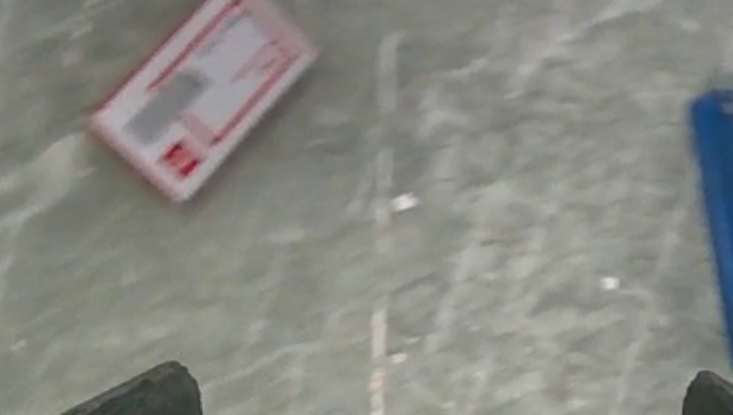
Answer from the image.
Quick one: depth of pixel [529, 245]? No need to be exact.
0.37 m.
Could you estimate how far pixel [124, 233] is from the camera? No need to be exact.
0.29 m.
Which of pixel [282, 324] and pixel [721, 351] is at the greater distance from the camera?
Pixel [721, 351].
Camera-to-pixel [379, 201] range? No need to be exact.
0.34 m.
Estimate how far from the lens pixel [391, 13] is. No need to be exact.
0.34 m.
